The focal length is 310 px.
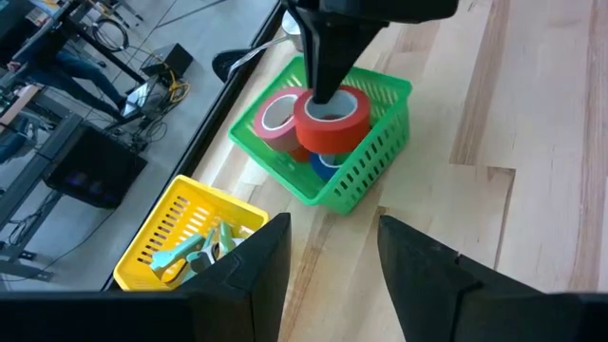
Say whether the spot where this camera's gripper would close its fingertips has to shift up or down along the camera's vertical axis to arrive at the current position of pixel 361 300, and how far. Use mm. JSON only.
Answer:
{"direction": "down", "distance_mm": 70}

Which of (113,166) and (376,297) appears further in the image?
(113,166)

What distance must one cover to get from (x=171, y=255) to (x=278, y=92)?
19.4 centimetres

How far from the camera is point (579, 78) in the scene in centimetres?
21.3

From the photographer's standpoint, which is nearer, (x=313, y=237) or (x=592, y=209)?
(x=592, y=209)

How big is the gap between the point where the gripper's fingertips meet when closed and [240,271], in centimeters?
4.9

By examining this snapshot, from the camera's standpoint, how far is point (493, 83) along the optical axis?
248 millimetres

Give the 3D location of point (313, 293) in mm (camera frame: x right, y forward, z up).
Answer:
(5, 240, -92)

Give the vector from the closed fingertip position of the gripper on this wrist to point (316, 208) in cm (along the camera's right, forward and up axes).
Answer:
(-0.1, 17.0, -1.1)

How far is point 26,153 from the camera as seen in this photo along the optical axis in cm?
274.1

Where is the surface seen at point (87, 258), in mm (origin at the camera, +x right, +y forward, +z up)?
(-1825, 2540, -696)

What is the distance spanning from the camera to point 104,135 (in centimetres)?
262.8

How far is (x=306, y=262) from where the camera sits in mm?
257

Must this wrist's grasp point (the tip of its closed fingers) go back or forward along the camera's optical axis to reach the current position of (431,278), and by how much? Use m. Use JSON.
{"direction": "back", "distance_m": 0.041}

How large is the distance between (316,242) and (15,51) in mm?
3156

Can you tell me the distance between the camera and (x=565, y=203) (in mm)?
181

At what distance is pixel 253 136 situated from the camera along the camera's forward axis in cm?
33.2

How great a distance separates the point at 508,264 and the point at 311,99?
176 millimetres

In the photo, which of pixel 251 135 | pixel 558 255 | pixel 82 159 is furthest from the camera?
pixel 82 159

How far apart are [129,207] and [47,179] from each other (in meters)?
0.610

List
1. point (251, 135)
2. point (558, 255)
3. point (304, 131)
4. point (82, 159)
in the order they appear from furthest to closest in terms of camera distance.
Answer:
point (82, 159)
point (251, 135)
point (304, 131)
point (558, 255)

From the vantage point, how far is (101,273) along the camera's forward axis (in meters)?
2.317

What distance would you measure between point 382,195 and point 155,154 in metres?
2.968

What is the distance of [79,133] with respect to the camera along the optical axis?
2.520m

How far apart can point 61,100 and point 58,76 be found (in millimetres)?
540

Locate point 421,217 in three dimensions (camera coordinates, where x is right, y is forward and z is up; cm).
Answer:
(8.4, 22.4, -3.0)

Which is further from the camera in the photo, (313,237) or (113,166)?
(113,166)
